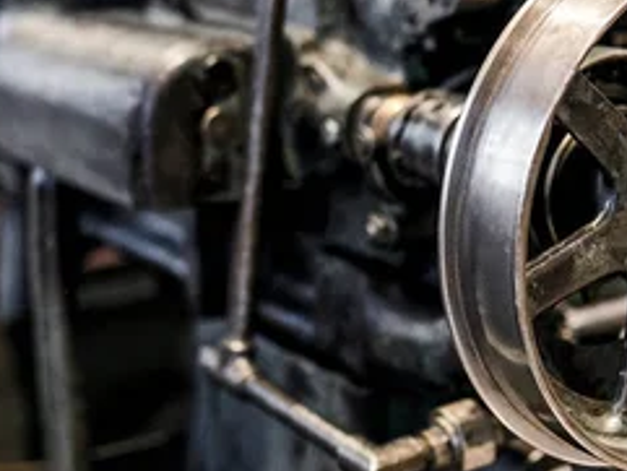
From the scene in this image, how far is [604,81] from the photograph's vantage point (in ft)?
3.05

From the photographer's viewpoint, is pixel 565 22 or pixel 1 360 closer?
pixel 565 22

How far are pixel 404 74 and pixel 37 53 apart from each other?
0.38 m

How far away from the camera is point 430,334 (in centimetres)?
107

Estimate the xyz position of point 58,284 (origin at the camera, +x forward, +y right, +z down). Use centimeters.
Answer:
(143, -24, 5)

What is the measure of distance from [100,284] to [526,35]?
1.23m

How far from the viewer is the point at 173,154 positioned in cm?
113

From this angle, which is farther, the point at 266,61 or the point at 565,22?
the point at 266,61

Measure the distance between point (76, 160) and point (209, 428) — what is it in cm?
29

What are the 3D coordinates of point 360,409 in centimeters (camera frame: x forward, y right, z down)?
(115, 4, 13)

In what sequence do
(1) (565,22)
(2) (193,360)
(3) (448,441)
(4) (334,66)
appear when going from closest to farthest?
(1) (565,22), (3) (448,441), (4) (334,66), (2) (193,360)

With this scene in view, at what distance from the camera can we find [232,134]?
3.77 feet

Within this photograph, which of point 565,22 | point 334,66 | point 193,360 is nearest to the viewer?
point 565,22

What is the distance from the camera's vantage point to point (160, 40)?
1.17 m

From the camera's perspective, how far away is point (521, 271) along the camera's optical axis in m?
0.79

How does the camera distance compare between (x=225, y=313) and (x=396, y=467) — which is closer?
(x=396, y=467)

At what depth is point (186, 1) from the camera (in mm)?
1355

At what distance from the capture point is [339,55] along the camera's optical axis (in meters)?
1.14

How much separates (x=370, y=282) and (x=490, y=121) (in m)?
0.35

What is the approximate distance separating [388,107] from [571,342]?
22 centimetres

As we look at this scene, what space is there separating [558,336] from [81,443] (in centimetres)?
58

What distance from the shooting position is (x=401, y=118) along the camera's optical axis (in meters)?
1.05

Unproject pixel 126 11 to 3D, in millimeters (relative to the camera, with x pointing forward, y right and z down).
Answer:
(1384, -173, -208)
